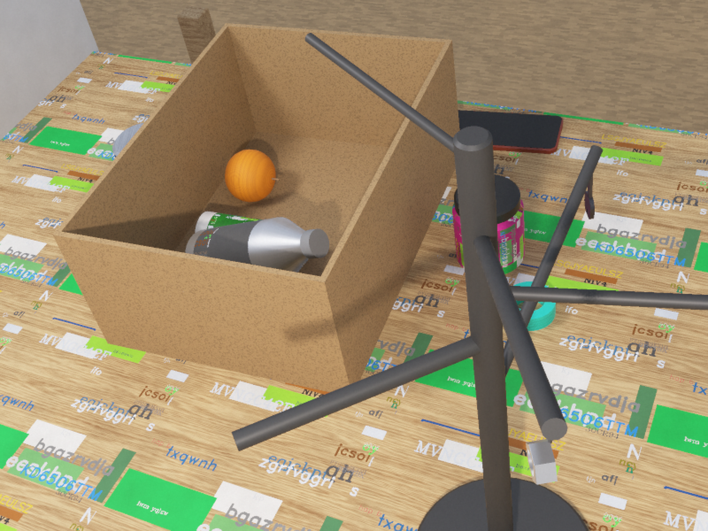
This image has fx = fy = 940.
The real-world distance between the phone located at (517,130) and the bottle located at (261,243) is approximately 0.42 meters.
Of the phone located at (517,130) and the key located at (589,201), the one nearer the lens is the key.
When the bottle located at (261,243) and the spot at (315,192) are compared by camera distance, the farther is the spot at (315,192).
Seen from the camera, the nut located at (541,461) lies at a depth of 0.37 meters.
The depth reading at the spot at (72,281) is 1.15 meters.
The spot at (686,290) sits 1.00 meters from the camera.
